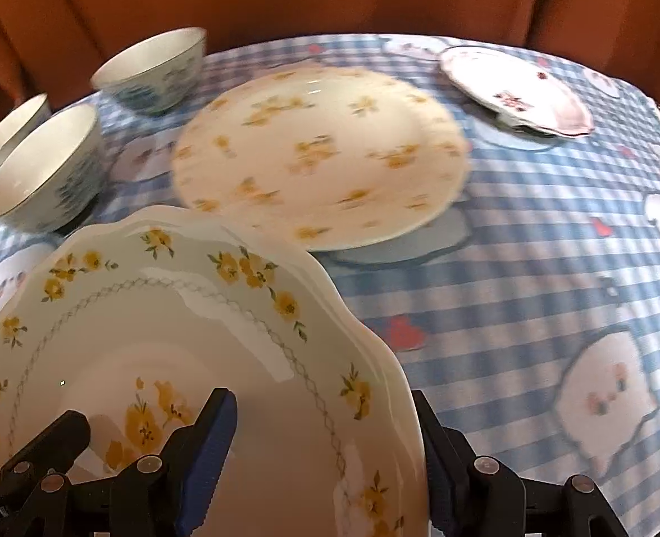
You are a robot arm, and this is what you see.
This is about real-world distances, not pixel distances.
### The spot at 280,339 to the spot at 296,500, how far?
5.8 cm

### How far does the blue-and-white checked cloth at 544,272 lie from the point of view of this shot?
20.5 cm

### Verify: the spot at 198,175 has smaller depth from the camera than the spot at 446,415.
No

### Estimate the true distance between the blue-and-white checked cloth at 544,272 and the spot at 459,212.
7.3 cm

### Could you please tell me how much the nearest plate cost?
Sorry, the photo can't show that.

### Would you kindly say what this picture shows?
It shows a dark gripper at a flowered plate, with more plates and bowls behind it on a checked cloth.

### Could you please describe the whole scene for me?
Several floral-patterned plates and some bowls are set out on a blue-and-white checked cloth decorated with white cartoon shapes and red hearts. Two of the plates have yellow flowers, and the nearest one is by the dark gripper at the bottom of the view. Reddish-brown fabric hangs in the background.

